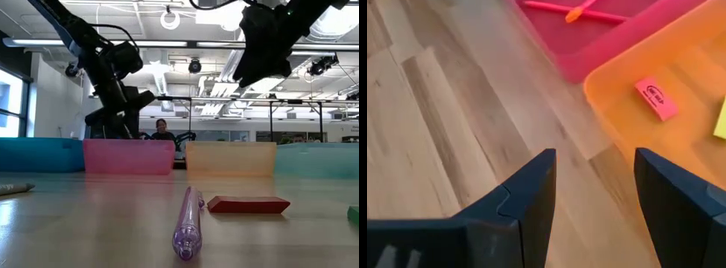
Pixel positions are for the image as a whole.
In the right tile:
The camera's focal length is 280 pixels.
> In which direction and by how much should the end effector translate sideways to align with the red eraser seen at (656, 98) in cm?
Right: 7.6 centimeters
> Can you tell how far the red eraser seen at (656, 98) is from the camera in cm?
29.5 centimeters
